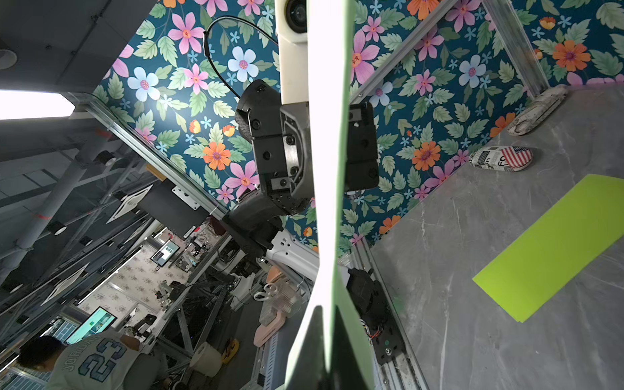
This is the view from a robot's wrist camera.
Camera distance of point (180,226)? Around 86.5 cm
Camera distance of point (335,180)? Around 6.4 cm
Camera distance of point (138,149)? Around 69.5 cm
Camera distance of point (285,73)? Around 17.6 cm
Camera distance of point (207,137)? Around 73.3 cm
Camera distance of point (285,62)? Around 17.3 cm
